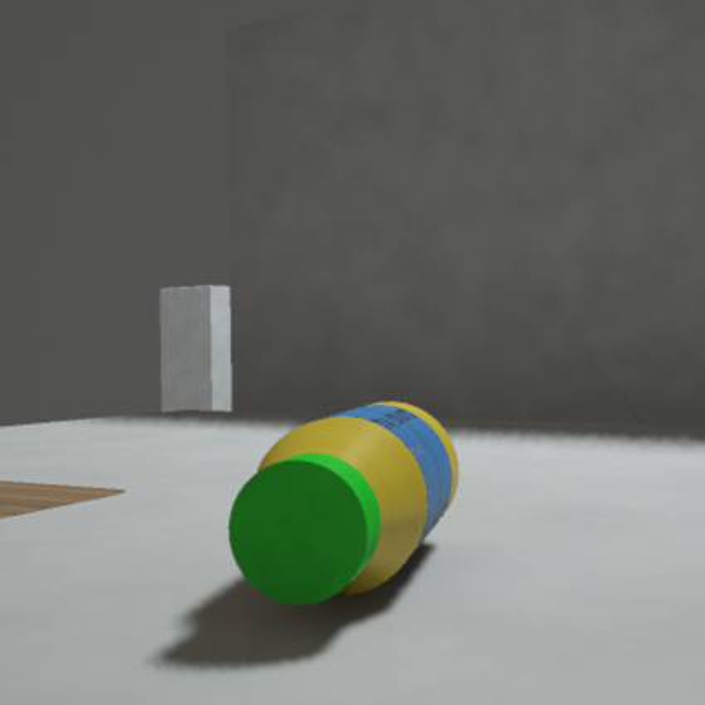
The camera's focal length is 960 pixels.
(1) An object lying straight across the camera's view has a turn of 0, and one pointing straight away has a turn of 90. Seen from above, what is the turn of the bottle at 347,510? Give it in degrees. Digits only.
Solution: 76
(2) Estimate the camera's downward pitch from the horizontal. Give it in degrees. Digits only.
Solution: 1
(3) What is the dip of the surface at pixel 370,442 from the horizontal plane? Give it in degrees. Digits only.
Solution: 39
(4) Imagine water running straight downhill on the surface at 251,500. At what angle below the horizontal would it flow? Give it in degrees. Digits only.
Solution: 90
